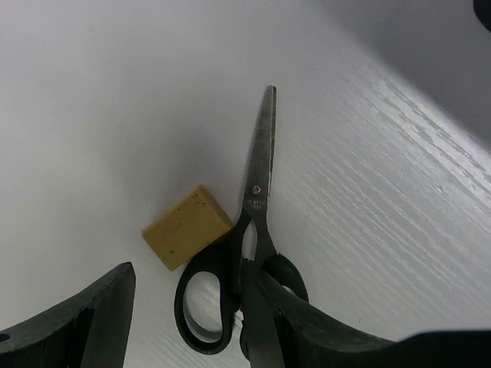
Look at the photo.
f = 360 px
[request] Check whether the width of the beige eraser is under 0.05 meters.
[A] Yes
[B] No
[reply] A
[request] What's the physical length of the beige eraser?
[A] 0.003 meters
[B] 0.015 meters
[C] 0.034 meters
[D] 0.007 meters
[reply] C
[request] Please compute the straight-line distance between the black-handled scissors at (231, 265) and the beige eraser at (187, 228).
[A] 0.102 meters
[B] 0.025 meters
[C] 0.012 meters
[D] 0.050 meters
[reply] B
